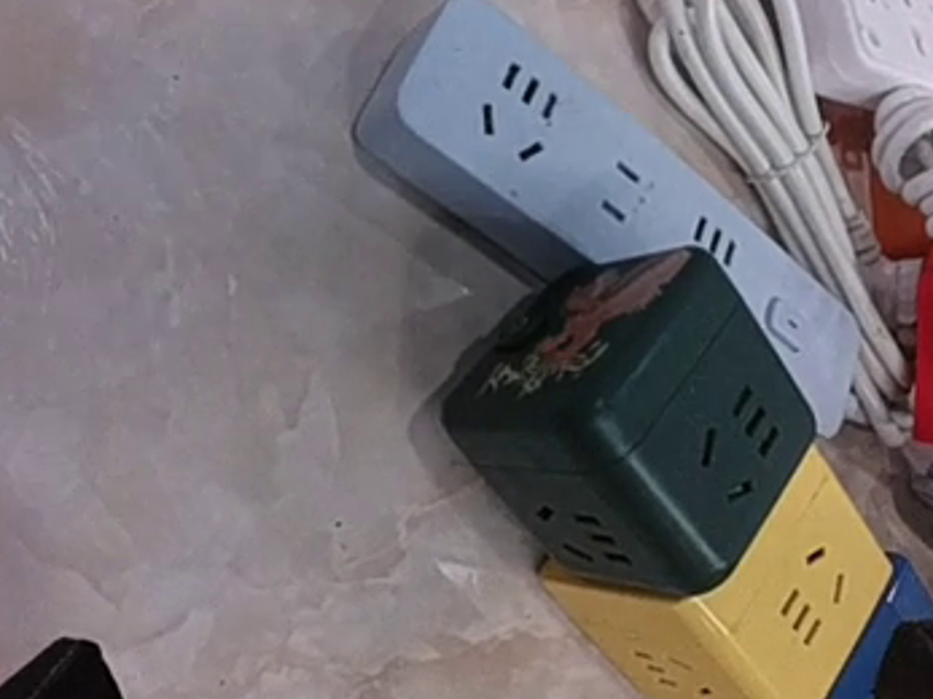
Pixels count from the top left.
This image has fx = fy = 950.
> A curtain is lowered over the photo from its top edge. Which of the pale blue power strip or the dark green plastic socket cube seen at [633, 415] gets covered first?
the pale blue power strip
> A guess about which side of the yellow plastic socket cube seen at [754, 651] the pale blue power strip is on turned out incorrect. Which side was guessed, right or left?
right
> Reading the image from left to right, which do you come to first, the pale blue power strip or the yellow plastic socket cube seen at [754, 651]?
the pale blue power strip
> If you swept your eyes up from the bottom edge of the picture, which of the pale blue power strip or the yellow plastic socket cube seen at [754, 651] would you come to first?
the yellow plastic socket cube
